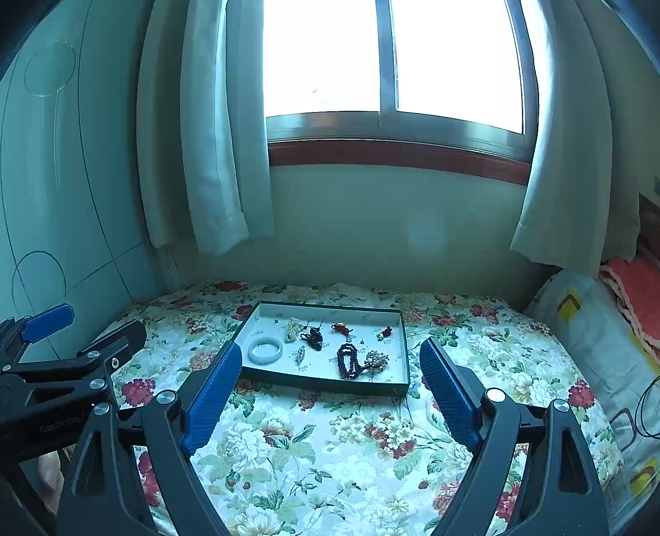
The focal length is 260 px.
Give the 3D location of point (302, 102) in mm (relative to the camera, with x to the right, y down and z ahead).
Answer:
(-93, -550, 727)

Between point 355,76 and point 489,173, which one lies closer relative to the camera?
point 489,173

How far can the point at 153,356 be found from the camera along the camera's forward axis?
442mm

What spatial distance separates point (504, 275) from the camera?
719 millimetres

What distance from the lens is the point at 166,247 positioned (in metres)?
0.845

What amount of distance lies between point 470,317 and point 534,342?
0.189m

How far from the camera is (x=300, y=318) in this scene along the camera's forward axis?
582 millimetres

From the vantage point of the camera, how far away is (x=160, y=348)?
469 mm

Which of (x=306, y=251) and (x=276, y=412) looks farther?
(x=306, y=251)

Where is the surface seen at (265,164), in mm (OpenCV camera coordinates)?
(-169, -272, 622)

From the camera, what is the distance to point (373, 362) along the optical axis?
0.441 meters

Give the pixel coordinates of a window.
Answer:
(391,57)

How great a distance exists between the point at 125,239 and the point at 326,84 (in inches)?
33.12

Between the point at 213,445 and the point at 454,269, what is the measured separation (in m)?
0.767

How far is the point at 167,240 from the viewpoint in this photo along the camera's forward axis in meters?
0.696

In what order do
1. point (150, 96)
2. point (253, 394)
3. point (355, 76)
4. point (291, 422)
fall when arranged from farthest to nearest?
point (355, 76) → point (150, 96) → point (253, 394) → point (291, 422)

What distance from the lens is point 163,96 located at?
0.503 meters

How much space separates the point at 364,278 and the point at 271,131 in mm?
585
